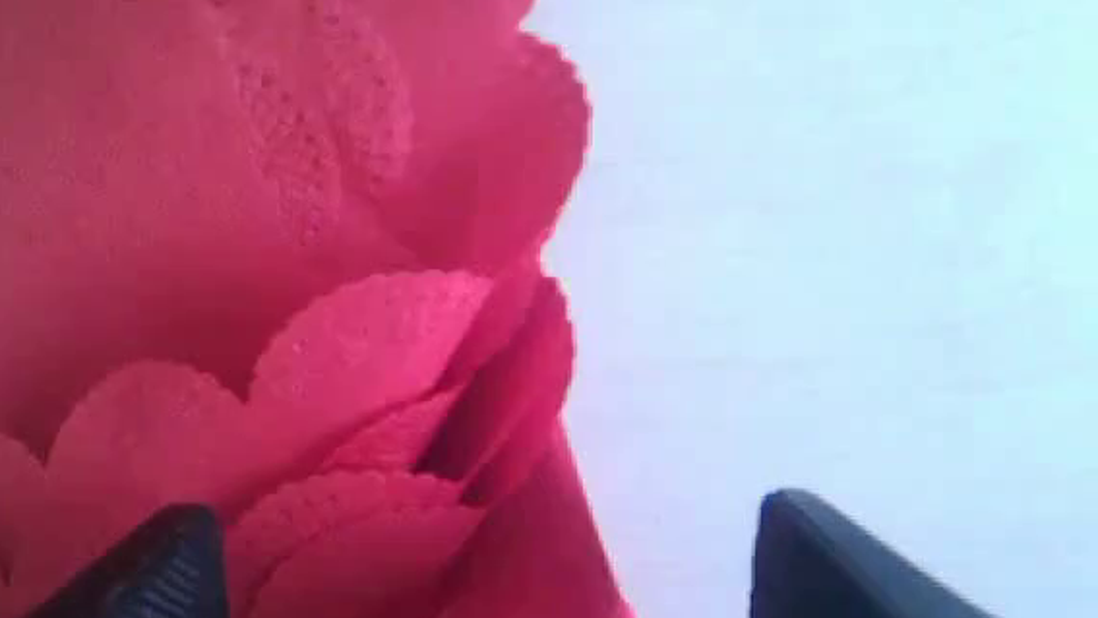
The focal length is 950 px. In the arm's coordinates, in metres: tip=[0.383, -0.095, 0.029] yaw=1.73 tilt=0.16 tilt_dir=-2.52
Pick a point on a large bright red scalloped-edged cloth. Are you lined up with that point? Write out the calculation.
Large bright red scalloped-edged cloth: at (221, 150)
Where the gripper would land: (493, 496)
Gap right in the picture: about -0.044 m
Gap up in the picture: about 0.050 m
Picture right, in the arm's axes = (cos(yaw), sin(yaw)) = (cos(1.73), sin(1.73)) = (-0.159, 0.987)
Picture up, in the arm's axes = (-sin(yaw), cos(yaw)) = (-0.987, -0.159)
Move = gap right * picture right + gap up * picture up = -0.044 * (-0.159, 0.987) + 0.050 * (-0.987, -0.159) = (-0.042, -0.051) m
New position = tip + move = (0.383, -0.095) + (-0.042, -0.051) = (0.341, -0.146) m
Length of the move = sqrt((-0.042)^2 + (-0.051)^2) = 0.066 m
Lined up (within 0.02 m)? 0.066 >= 0.02, so no
